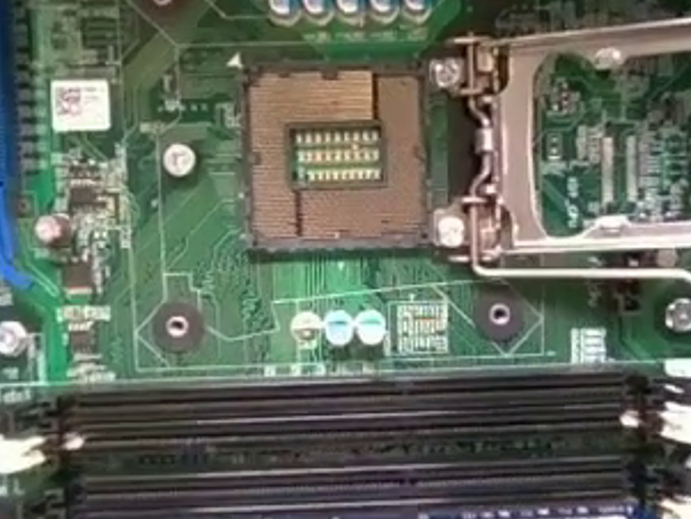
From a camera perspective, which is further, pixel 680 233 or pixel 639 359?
pixel 639 359

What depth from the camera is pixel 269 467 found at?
0.206m

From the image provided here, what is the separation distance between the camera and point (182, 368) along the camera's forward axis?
209mm

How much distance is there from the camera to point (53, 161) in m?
0.208

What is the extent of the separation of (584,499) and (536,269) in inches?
2.13

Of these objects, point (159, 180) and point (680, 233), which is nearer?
point (680, 233)

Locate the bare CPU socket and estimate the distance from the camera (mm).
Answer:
(334, 152), 209 mm

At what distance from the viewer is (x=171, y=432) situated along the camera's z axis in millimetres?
205

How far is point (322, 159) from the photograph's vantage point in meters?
0.209

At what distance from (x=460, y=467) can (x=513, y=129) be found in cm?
7.7

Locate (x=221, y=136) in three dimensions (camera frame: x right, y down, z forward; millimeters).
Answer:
(-28, -27, 209)

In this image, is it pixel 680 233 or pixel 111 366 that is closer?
pixel 680 233

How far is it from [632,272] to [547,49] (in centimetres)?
5.2

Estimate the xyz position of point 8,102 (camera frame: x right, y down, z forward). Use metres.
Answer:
(-0.074, -0.034, 0.202)

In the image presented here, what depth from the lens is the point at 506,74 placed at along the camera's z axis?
205mm

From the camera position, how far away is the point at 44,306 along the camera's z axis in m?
0.209

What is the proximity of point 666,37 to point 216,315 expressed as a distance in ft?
0.376

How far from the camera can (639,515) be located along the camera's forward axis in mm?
199
